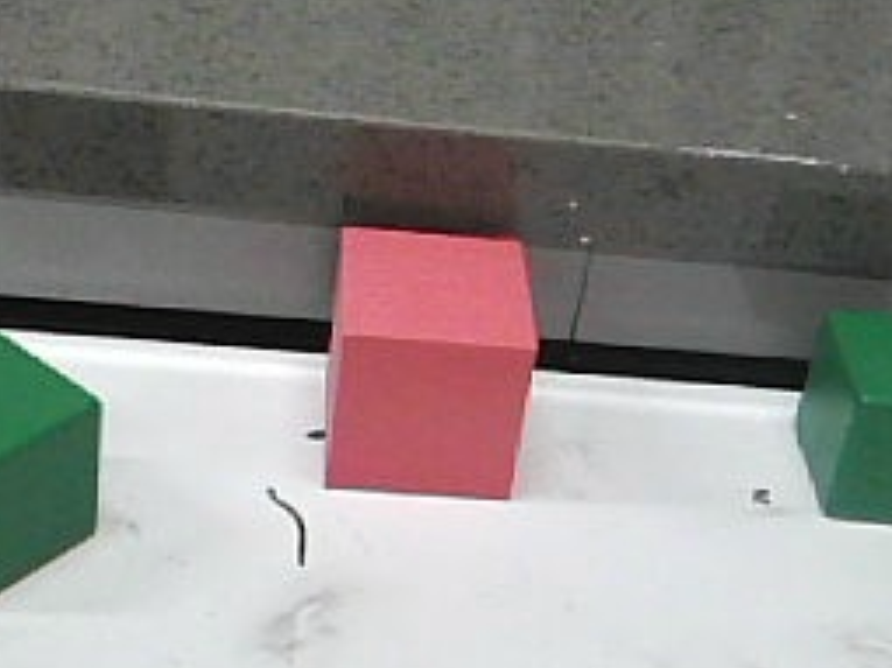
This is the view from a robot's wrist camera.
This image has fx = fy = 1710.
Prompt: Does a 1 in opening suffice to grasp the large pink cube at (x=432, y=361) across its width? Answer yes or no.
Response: No.

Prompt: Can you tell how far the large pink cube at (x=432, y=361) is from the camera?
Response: Around 51.4 cm.

